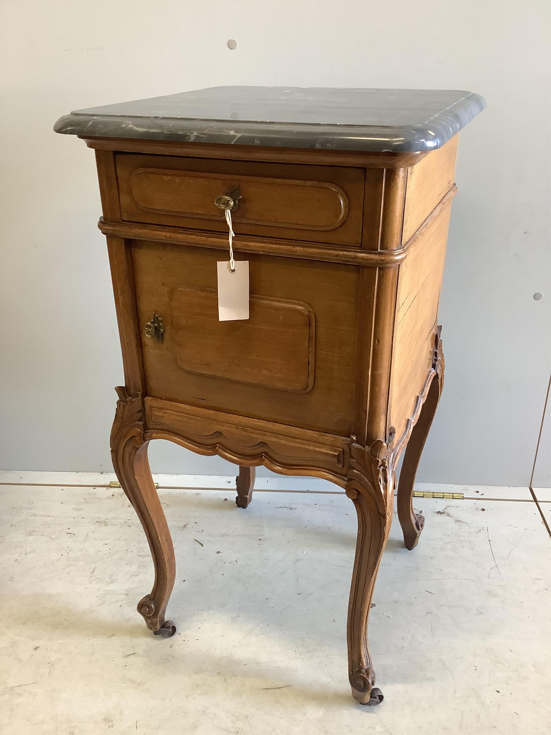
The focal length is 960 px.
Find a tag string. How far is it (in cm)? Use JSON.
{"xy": [231, 237], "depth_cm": 114.0}
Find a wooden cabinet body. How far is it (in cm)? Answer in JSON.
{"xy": [294, 337], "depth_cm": 117.2}
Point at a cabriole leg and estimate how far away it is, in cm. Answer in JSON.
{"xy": [366, 559], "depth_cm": 127.1}
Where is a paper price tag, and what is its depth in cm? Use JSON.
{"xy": [233, 291], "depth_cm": 117.0}
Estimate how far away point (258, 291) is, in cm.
117.3
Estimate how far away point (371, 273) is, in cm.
110.2
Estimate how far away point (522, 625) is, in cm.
149.7
